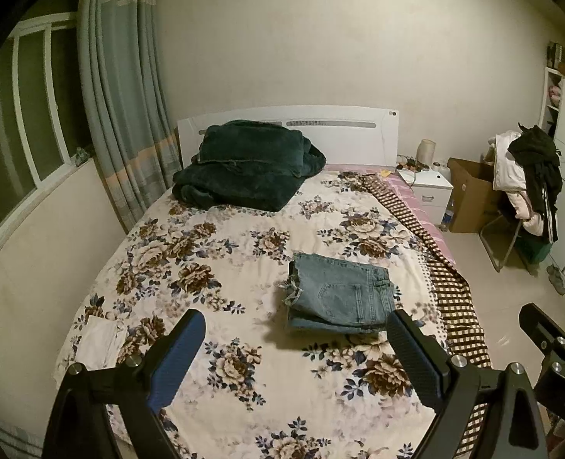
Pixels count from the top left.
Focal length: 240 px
> dark green blanket visible?
yes
> What distance separates the floral bedspread at (231, 259) from the camera?
1.09 m
> Give me the direct distance from pixel (117, 133) to the white headboard at (331, 132).
1.62 m
> Looking at this photo, what's the depth of pixel (325, 180)?
1.69 m
